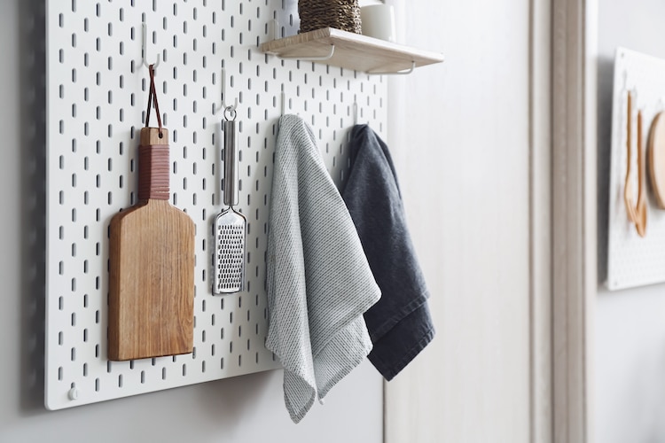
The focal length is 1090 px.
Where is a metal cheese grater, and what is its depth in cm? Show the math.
Location: (229, 221)
Edge pixels: (229, 292), (230, 106)
Size in pixels = sqrt((230 - 229)^2 + (292 - 106)^2) = 186 px
Real size: about 23.8 cm
Distance from the camera = focal length * real size / size in pixels = 1090 * 23.8 / 186 = 139.5 cm
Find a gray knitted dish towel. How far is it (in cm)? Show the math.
Location: (314, 275)
Edge pixels: (298, 118), (322, 397)
Size in pixels = sqrt((322 - 298)^2 + (397 - 118)^2) = 280 px
Real size: about 36.6 cm
Distance from the camera = focal length * real size / size in pixels = 1090 * 36.6 / 280 = 142.5 cm
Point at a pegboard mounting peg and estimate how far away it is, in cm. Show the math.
Location: (145, 47)
Edge pixels: (141, 23), (154, 68)
Size in pixels = sqrt((154 - 141)^2 + (68 - 23)^2) = 47 px
Real size: about 5.7 cm
Distance from the camera = focal length * real size / size in pixels = 1090 * 5.7 / 47 = 132.2 cm
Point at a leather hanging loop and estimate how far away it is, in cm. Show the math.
Location: (152, 101)
Edge pixels: (150, 65), (160, 136)
Size in pixels = sqrt((160 - 150)^2 + (136 - 65)^2) = 72 px
Real size: about 8.7 cm
Distance from the camera = focal length * real size / size in pixels = 1090 * 8.7 / 72 = 131.7 cm
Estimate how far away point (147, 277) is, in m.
1.287
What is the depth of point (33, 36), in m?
1.235
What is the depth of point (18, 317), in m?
1.225
